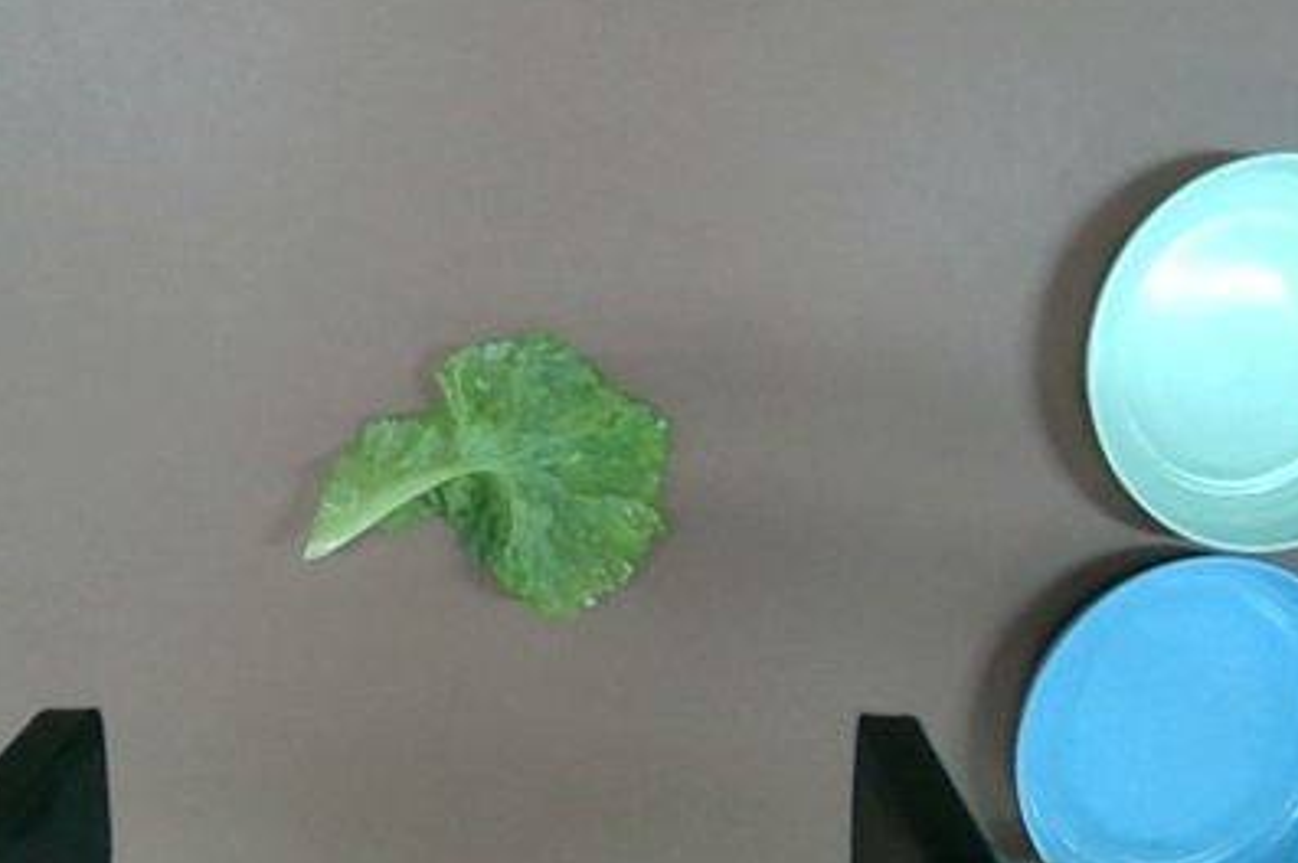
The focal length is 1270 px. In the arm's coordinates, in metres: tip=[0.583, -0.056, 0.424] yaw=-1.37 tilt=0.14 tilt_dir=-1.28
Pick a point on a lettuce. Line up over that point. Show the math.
Lettuce: pixel (501, 501)
Where the gripper would land: (413, 374)
Gap right in the image ≈ 0.039 m
Gap up in the image ≈ -0.059 m
Image right, in the arm's axes = (cos(yaw), sin(yaw)) = (cos(-1.37), sin(-1.37)) = (0.199, -0.980)
Image up, in the arm's axes = (-sin(yaw), cos(yaw)) = (0.980, 0.199)
Move = gap right × image right + gap up × image up = 0.039 × (0.199, -0.980) + (-0.059) × (0.980, 0.199) = (-0.050, -0.050) m
Goal = tip + move = (0.583, -0.056) + (-0.050, -0.050) = (0.533, -0.106) m
Distance to move = √((-0.050)² + (-0.050)²) = 0.071 m
Lined up before moving (within 0.02 m)? 0.071 ≥ 0.02, so no
